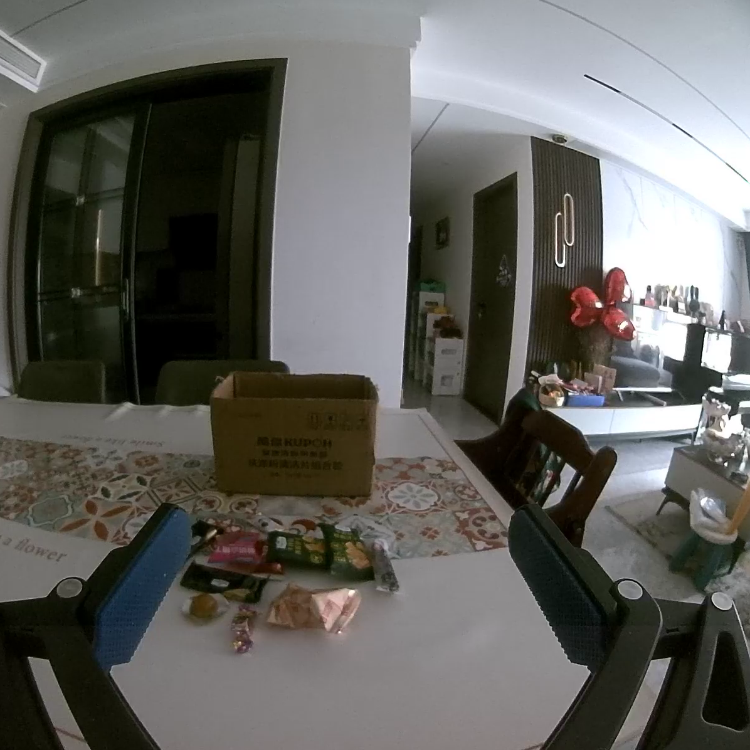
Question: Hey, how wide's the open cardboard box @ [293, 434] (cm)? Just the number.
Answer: 22.7

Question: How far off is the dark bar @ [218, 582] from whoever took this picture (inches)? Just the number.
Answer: 13.5

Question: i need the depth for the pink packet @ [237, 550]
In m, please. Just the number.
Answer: 0.380

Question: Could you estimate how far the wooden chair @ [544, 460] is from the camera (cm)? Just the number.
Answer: 71.7

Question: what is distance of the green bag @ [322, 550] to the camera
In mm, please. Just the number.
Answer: 402

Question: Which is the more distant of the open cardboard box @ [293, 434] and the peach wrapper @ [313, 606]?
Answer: open cardboard box

